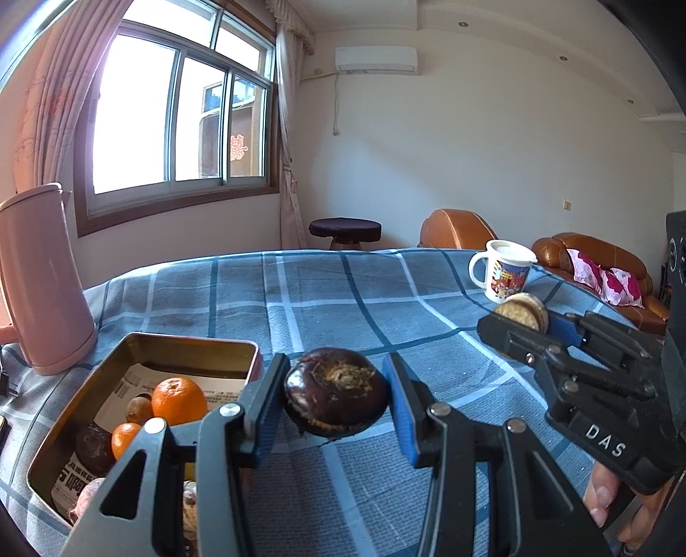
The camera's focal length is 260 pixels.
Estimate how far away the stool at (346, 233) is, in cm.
209.1
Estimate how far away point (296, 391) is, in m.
0.090
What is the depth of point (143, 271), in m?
0.338
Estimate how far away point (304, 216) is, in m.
2.578
